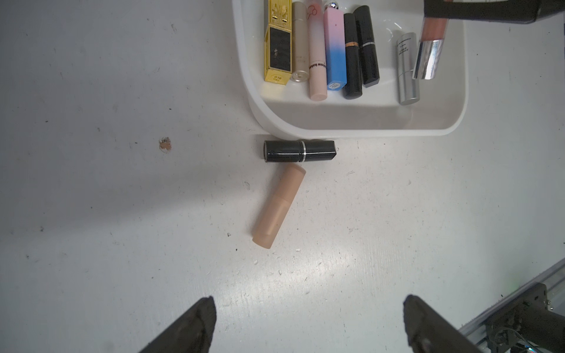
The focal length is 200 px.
If this image loads line by line from the top down, which of the beige lipstick near (278, 205) or the black lipstick near (299, 150) appears on screen first?
the black lipstick
With y measured upward from the image's bottom edge, is the y of the black lipstick near (299, 150) greater than the y of the beige lipstick near (278, 205)?
yes
